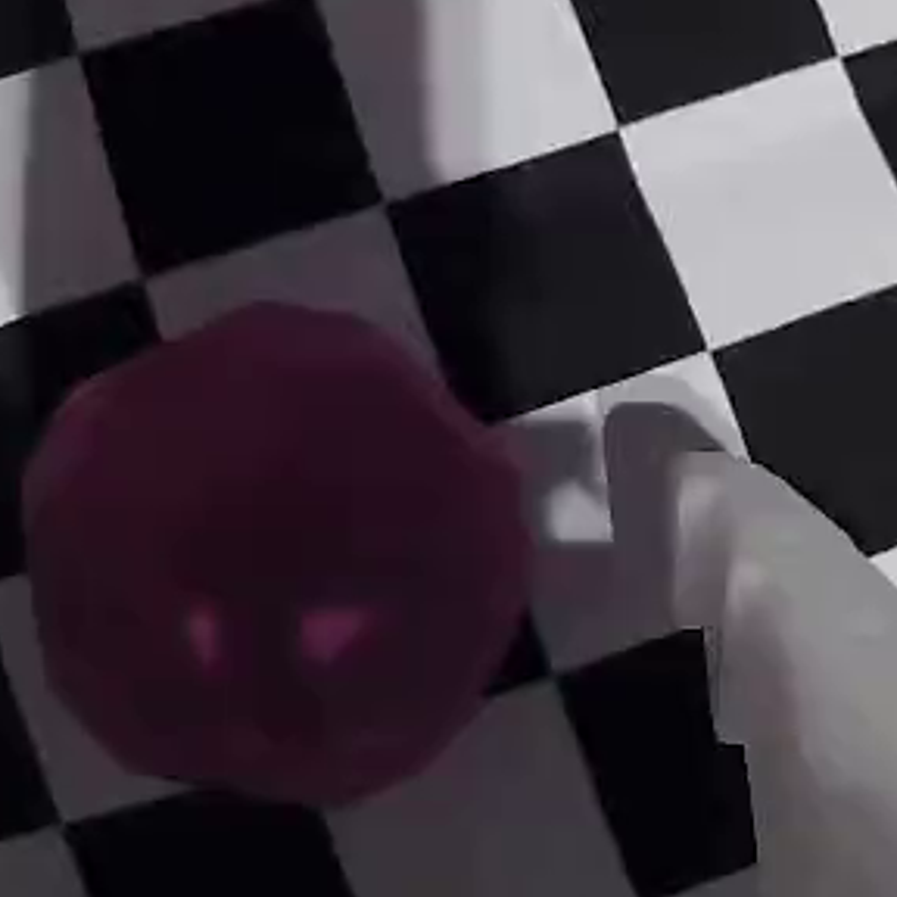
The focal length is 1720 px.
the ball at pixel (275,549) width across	3.3 cm
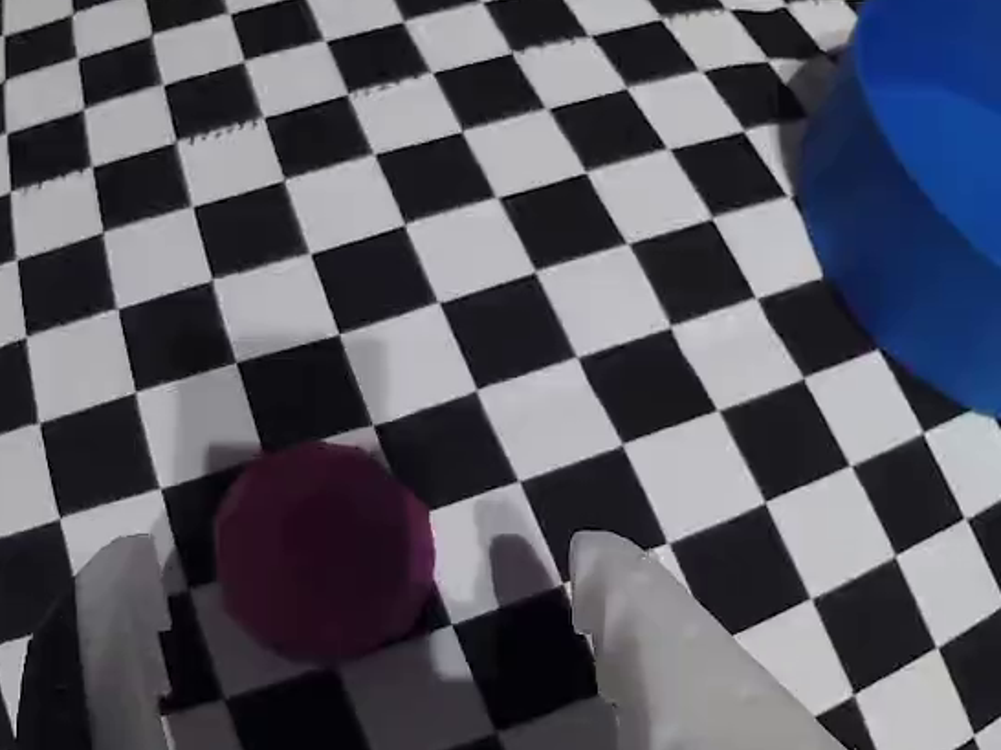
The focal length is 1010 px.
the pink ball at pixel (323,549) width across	3.3 cm
